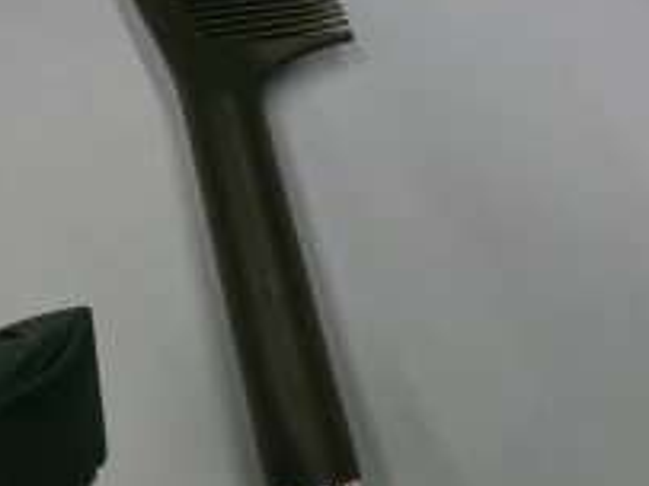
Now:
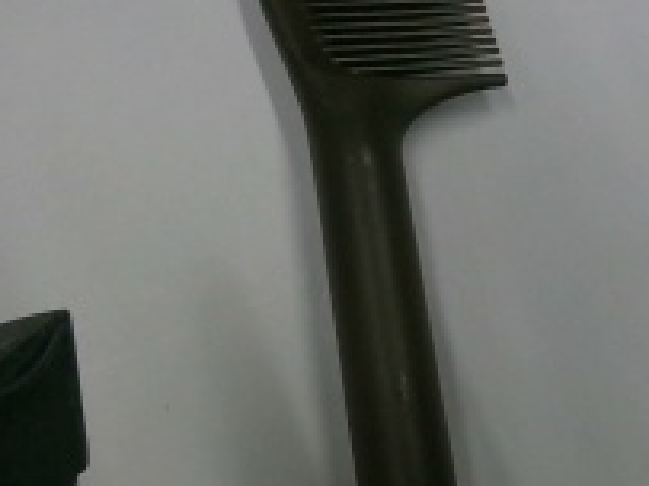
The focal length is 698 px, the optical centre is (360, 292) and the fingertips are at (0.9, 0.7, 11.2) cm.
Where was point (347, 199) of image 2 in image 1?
[213, 141]
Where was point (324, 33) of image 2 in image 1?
[185, 8]
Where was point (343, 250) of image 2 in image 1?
[214, 186]
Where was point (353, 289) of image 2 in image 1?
[224, 216]
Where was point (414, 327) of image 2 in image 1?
[279, 240]
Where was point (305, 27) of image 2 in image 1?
[168, 4]
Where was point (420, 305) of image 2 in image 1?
[285, 223]
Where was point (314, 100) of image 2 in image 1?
[183, 67]
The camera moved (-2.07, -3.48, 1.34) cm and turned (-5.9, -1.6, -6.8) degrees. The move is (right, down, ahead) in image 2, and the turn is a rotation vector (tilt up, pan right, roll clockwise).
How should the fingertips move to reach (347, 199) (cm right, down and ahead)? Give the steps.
In image 1: (213, 141)
Lens distortion: small
Without the rotation = (213, 141) rotated by (5.9, 1.6, 6.8) degrees = (253, 49)
Shift in y = 49 - 199 = -150 px
Pixels from centre = 49 - 292 = -243 px
Depth = (focal length * move down - pixels from centre * move ahead) / shift = (698 * (-3.48) - (-243) * 1.34) / (-150) = (-2429.04 - (-325.62)) / (-150) = -2103.42 / (-150) = 14.0 cm
Right of the camera = (x - centre x) * depth / focal length = (347 - 360) * 14.0 / 698 = -0.3 cm
Down from the camera = (y - centre y) * depth / focal length = (199 - 292) * 14.0 / 698 = -1.9 cm
Offset = (right, down, depth) - fingertips = (-0.3, -1.9, 14.0) - (0.9, 0.7, 11.2) = (-1.2, -2.6, 2.8) cm
Between the fingers? no
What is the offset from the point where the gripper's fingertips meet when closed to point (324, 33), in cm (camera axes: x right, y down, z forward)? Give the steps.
In image 1: (185, 8)
Lens distortion: small
Without the rotation = (185, 8) rotated by (5.9, 1.6, 6.8) degrees = (238, -96)
Shift in y = -96 - 33 = -129 px
Pixels from centre = -96 - 292 = -388 px
Depth = (focal length * move down - pixels from centre * move ahead) / shift = (698 * (-3.48) - (-388) * 1.34) / (-129) = (-2429.04 - (-519.92)) / (-129) = -1909.12 / (-129) = 14.8 cm
Right of the camera = (x - centre x) * depth / focal length = (324 - 360) * 14.8 / 698 = -0.8 cm
Down from the camera = (y - centre y) * depth / focal length = (33 - 292) * 14.8 / 698 = -5.5 cm
Offset = (right, down, depth) - fingertips = (-0.8, -5.5, 14.8) - (0.9, 0.7, 11.2) = (-1.7, -6.2, 3.6) cm
Between the fingers? no
